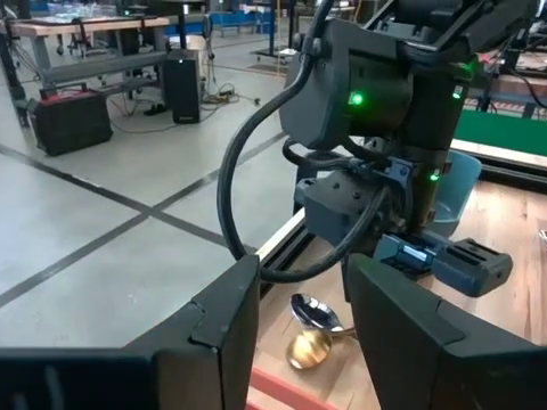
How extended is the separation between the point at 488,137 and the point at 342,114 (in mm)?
1226

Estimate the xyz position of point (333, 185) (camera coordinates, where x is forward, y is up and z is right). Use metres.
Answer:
(0.279, 0.015, 0.045)

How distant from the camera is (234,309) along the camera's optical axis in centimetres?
7.0

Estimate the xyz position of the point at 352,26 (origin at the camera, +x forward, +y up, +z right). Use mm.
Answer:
(219, 106, 47)

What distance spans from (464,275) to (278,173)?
7.933 feet

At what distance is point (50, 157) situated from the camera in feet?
9.077

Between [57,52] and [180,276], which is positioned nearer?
[180,276]

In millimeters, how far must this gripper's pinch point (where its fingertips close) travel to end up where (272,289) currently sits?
274

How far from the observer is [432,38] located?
240 mm

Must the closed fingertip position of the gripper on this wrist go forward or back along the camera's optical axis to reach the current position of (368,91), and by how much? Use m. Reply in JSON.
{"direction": "forward", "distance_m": 0.116}

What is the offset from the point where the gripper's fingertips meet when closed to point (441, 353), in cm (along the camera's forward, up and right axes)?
(-5.1, -0.4, 1.7)

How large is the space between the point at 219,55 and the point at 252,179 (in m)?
3.887

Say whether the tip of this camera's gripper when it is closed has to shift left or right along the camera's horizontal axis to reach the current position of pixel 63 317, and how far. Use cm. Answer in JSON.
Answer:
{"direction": "left", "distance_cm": 85.7}

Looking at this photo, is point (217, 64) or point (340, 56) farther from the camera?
point (217, 64)

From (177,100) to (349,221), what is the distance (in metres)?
3.438

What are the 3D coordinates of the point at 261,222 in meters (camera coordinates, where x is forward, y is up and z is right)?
(2.117, -0.101, -0.068)

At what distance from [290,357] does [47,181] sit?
2643mm

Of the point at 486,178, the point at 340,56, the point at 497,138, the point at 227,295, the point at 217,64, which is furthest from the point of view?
the point at 217,64

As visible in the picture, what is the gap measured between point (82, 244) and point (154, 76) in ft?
8.191

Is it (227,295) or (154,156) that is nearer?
(227,295)

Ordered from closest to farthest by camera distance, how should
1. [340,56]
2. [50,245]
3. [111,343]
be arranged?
[340,56]
[111,343]
[50,245]

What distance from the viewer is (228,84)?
457.5 centimetres

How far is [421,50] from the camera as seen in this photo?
227 mm

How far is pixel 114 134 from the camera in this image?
10.468 feet

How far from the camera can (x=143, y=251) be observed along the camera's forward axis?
1.856 metres

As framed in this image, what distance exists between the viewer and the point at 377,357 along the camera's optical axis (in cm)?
8.4

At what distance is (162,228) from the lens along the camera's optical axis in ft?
6.655
